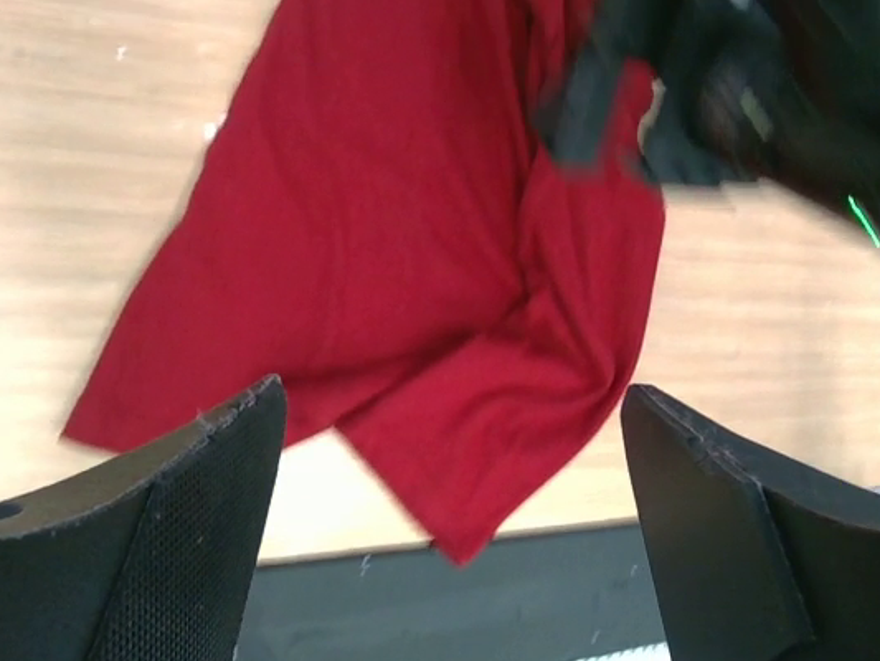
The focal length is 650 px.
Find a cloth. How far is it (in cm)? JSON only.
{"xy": [382, 247], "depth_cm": 40.9}
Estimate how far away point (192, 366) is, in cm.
37.6
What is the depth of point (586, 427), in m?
0.464
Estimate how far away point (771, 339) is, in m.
0.535
